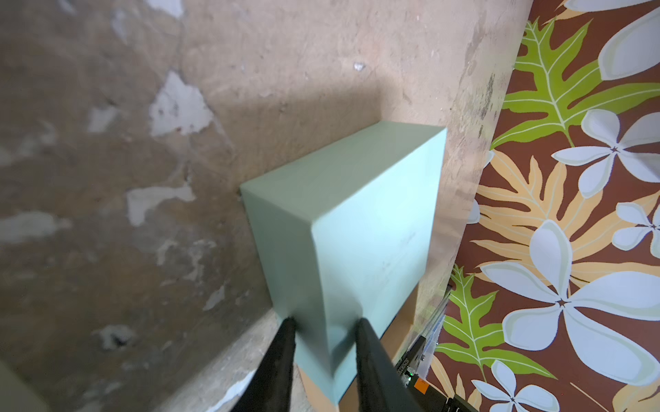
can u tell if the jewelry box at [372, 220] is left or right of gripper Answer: The jewelry box at [372, 220]? right.
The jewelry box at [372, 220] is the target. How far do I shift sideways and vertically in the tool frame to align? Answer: It's 1.5 centimetres right and 4.8 centimetres up.
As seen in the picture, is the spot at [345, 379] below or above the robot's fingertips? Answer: The spot at [345, 379] appears below the robot's fingertips in the picture.
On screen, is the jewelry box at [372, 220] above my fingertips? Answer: Yes.
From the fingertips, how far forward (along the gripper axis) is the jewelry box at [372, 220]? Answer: Still 0.5 centimetres.
